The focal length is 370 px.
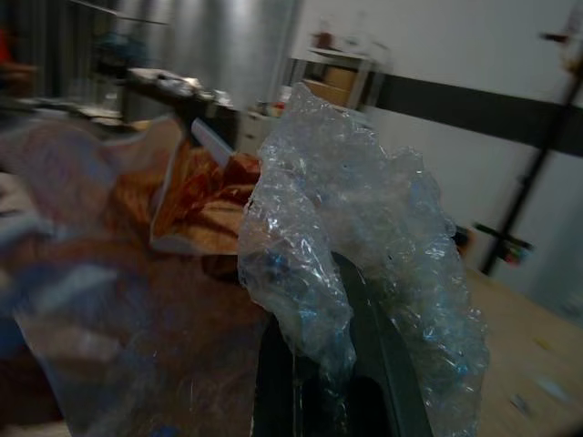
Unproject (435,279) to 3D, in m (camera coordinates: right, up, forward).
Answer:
(0.039, -0.017, 0.100)

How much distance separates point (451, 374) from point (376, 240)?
3.8 centimetres

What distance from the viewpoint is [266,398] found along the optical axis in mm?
61

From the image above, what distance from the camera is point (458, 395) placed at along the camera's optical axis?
92 millimetres

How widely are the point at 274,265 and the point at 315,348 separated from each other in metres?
0.017

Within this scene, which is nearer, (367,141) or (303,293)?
(303,293)

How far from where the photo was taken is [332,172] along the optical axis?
10.9 cm

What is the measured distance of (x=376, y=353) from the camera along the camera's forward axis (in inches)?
2.67

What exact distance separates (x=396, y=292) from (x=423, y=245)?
0.015m

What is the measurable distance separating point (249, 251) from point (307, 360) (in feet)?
0.081

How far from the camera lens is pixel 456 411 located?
0.306ft

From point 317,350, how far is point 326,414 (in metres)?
0.010

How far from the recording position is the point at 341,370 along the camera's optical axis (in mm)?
66

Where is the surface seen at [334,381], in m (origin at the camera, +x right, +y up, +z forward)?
(0.008, -0.029, 0.065)

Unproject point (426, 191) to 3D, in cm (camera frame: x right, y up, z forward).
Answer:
(4.4, 0.8, 12.1)

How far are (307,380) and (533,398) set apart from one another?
1.715ft

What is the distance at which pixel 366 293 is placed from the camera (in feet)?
0.262

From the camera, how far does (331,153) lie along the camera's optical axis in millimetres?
114

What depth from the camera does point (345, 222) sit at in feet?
0.343

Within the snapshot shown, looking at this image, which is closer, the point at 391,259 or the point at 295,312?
the point at 295,312
